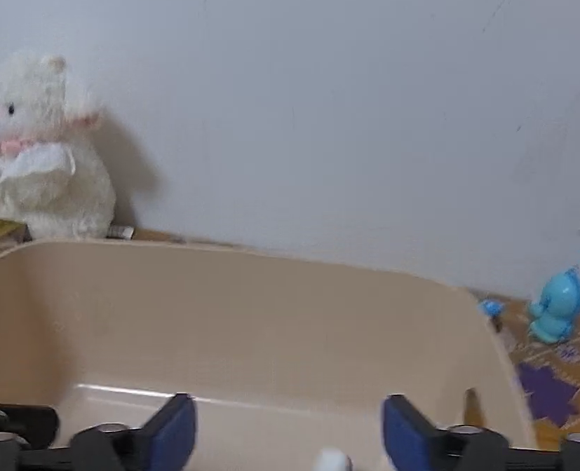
Question: Can you tell how far the spot at pixel (x=174, y=340) is from the camera?
Answer: Around 0.344 m.

Question: Which of the spot at pixel (x=364, y=145) or the spot at pixel (x=422, y=340) is the shorter distance from the camera?
Answer: The spot at pixel (x=422, y=340).

Question: Compute the depth of the spot at pixel (x=300, y=76) in camera coordinates.
Answer: Around 0.508 m.

Question: the depth at the spot at pixel (x=103, y=255)?
Answer: Around 0.325 m.

